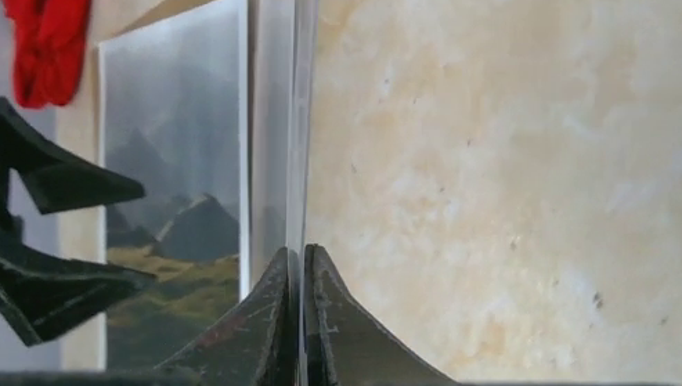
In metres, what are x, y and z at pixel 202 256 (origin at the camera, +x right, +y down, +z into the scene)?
(-0.115, 0.052, 0.493)

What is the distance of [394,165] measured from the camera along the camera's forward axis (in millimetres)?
336

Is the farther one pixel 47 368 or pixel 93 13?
pixel 47 368

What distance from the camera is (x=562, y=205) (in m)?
0.26

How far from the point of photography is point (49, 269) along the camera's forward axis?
0.34 meters

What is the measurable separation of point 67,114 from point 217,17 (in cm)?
38.8

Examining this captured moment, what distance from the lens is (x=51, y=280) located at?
34.7 cm

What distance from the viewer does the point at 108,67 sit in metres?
0.64

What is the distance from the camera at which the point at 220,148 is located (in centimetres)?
46.9

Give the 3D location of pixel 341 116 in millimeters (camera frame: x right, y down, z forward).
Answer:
(0, -47, 367)

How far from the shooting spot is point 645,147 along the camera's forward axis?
237mm

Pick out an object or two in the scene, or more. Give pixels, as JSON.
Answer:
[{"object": "thin clear pane", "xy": [305, 58]}]

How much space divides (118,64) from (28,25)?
17.2 cm

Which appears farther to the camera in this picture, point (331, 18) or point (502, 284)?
point (331, 18)

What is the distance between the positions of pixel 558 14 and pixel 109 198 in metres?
0.33

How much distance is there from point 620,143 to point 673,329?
7.4cm

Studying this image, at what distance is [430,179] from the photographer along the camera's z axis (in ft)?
1.04

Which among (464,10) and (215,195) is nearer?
(464,10)
